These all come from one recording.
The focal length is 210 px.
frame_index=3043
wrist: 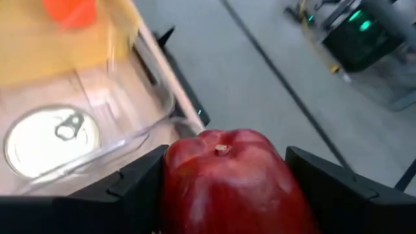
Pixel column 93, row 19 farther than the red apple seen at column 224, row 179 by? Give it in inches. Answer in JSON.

{"result_in": 11.2}

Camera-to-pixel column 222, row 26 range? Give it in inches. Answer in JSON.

{"result_in": 74.6}

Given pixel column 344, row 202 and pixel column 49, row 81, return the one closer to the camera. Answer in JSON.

{"result": "pixel column 344, row 202"}

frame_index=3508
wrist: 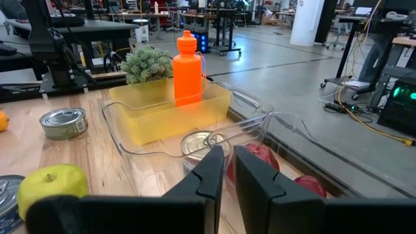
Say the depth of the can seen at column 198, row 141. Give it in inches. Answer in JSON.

{"result_in": 14.5}

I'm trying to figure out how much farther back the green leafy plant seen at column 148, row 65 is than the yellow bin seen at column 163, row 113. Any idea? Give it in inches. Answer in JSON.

{"result_in": 5.4}

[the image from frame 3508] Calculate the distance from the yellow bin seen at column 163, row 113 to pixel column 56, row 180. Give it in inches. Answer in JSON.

{"result_in": 8.3}

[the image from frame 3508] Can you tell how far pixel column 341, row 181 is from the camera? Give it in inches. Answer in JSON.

{"result_in": 12.8}

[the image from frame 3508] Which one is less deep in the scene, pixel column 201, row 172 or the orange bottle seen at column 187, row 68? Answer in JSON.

{"result": "pixel column 201, row 172"}

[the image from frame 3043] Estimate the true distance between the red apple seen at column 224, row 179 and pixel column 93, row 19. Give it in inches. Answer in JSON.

{"result_in": 15.4}

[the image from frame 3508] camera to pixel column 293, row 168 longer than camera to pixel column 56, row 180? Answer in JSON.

{"result": true}

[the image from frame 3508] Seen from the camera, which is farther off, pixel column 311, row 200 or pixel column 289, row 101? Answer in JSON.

{"result": "pixel column 289, row 101"}

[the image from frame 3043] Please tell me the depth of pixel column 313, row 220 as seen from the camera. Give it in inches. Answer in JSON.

{"result_in": 3.0}

